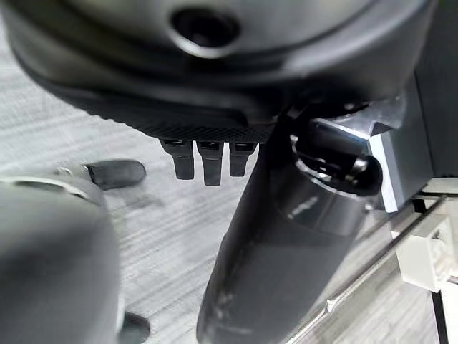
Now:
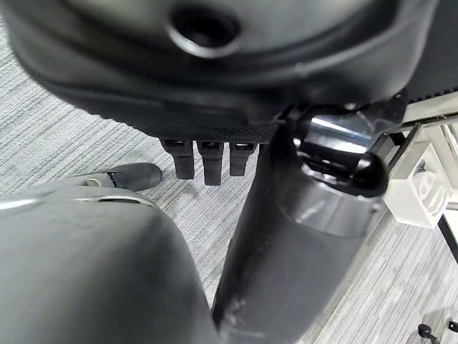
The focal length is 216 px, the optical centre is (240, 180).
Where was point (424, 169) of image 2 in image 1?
[437, 238]
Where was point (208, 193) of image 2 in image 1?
hidden
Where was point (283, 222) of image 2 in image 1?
on the gripper
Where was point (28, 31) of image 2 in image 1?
on the gripper
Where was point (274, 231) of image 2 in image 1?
on the gripper
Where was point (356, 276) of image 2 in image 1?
[358, 317]
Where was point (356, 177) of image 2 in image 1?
on the gripper
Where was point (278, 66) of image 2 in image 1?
on the gripper
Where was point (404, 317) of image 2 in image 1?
out of view
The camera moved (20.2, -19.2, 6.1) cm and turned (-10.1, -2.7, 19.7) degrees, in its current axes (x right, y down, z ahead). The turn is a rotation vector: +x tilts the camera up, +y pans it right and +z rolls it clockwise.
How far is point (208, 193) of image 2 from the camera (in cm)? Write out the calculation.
In image 1: hidden, so can't triangulate
Depth by eye ≈ 66.6 cm
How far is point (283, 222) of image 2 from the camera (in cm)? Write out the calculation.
In image 1: it moves with the camera, so can't triangulate
Depth by eye ≈ 5.7 cm
